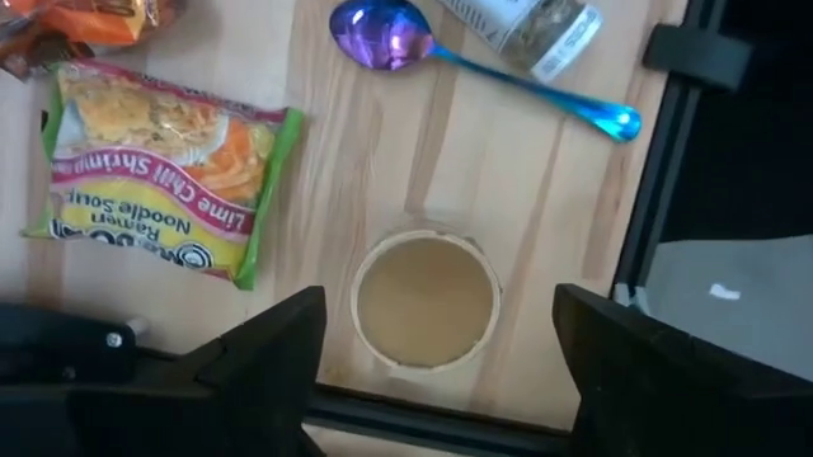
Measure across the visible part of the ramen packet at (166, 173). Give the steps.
Actual span ≈ 12.9 cm
Endpoints: (45, 144), (269, 199)
Span in pixels = √((269 − 45)² + (199 − 144)²) = 231 px
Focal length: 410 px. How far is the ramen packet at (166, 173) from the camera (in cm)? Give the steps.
Depth = focal length × actual span / span in pixels = 410 × 12.9 / 231 = 22.9 cm
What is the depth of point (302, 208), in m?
0.266
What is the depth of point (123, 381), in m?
0.256
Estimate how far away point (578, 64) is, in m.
0.252
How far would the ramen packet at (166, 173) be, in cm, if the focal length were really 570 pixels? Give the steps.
Depth = focal length × actual span / span in pixels = 570 × 12.9 / 231 = 31.8 cm
